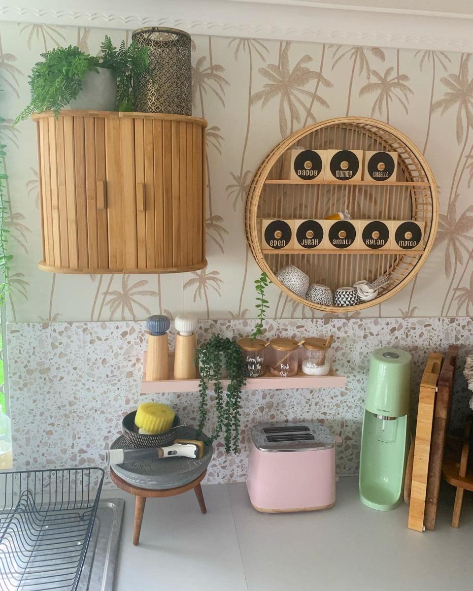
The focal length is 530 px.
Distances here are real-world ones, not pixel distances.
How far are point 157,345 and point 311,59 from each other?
1031 mm

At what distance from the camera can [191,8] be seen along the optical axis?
1.58 m

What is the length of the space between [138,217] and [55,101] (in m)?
0.35

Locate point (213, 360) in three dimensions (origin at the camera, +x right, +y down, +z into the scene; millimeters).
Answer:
(-71, 198, 1610)

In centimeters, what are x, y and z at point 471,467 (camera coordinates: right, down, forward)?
(79, 58, 177)

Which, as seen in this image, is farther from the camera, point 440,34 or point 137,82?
point 440,34

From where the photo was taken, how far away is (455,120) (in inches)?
71.2

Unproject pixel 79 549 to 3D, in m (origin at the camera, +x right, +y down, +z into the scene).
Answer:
(-0.44, 0.71, 1.48)

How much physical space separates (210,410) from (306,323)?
45 centimetres

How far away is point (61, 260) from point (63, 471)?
750 mm

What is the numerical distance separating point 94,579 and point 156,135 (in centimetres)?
119

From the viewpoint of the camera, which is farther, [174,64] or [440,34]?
[440,34]

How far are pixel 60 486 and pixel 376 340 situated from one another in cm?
119

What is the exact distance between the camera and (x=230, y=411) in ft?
5.66

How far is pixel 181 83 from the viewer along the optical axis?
1454 millimetres

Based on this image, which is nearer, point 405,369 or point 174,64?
point 174,64

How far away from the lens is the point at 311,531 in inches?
64.5

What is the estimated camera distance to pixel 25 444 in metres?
1.75

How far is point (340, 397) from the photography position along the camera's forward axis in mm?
1889

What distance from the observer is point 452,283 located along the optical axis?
6.26 feet

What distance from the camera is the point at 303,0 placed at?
5.18ft
